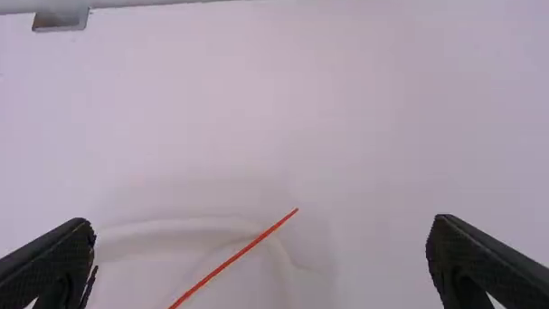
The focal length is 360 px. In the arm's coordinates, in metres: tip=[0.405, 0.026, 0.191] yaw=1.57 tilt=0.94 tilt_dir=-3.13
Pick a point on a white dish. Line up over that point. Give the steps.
White dish: at (151, 235)
Going straight down, the gripper lands at: (269, 273)
Offset right in the picture ≈ -0.094 m
Offset up in the picture ≈ 0.028 m
Picture right, in the arm's axes = (cos(yaw), sin(yaw)) = (cos(1.57), sin(1.57)) = (0.001, 1.000)
Picture up, in the arm's axes = (-sin(yaw), cos(yaw)) = (-1.000, 0.001)
Move = offset right × picture right + offset up × picture up = -0.094 × (0.001, 1.000) + 0.028 × (-1.000, 0.001) = (-0.028, -0.094) m
Goal = tip + move = (0.405, 0.026) + (-0.028, -0.094) = (0.377, -0.068) m
Length of the move = √((-0.028)² + (-0.094)²) = 0.098 m
Lined up before moving (within 0.02 m)? 0.098 ≥ 0.02, so no
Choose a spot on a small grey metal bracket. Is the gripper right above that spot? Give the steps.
Small grey metal bracket: at (61, 21)
Going straight down, the gripper lands at: (269, 273)
Offset right in the picture ≈ -0.246 m
Offset up in the picture ≈ 0.278 m
Picture right, in the arm's axes = (cos(yaw), sin(yaw)) = (cos(1.57), sin(1.57)) = (0.001, 1.000)
Picture up, in the arm's axes = (-sin(yaw), cos(yaw)) = (-1.000, 0.001)
Move = offset right × picture right + offset up × picture up = -0.246 × (0.001, 1.000) + 0.278 × (-1.000, 0.001) = (-0.278, -0.246) m
Goal = tip + move = (0.405, 0.026) + (-0.278, -0.246) = (0.127, -0.220) m
Length of the move = √((-0.278)² + (-0.246)²) = 0.371 m
Lined up (within 0.02 m)? 0.371 ≥ 0.02, so no
